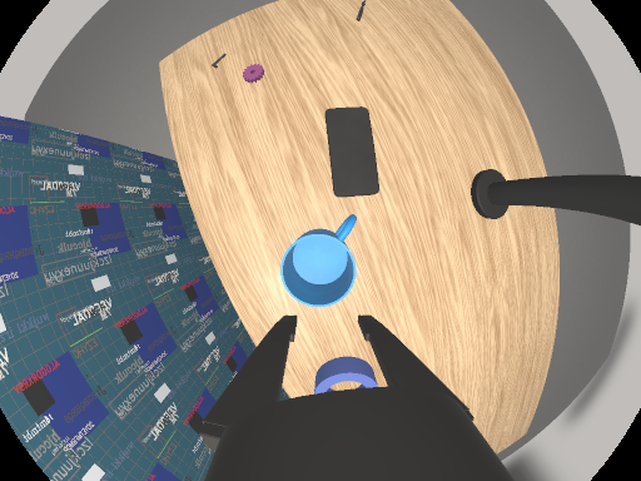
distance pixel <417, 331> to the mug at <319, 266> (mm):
219
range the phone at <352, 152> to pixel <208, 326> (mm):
726
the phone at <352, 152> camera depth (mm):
319
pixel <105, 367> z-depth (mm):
258
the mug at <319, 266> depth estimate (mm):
346
